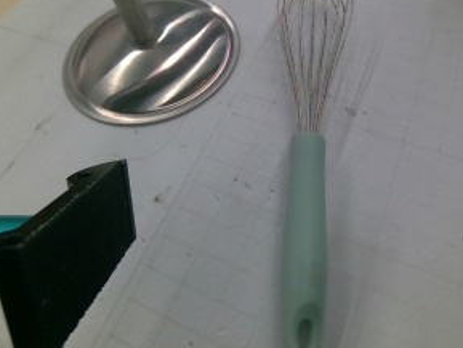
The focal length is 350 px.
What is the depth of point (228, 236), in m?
0.213
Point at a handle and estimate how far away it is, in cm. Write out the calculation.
Position in the image: (306, 196)
Endpoints: (282, 239), (326, 239)
Span in the image = 326 − 282 = 44 px
Actual span ≈ 2.4 cm
Depth = focal length × actual span ÷ span in the image = 350 × 2.4 ÷ 44 = 19.1 cm
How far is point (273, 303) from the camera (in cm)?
19.3
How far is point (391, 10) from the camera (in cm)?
29.9
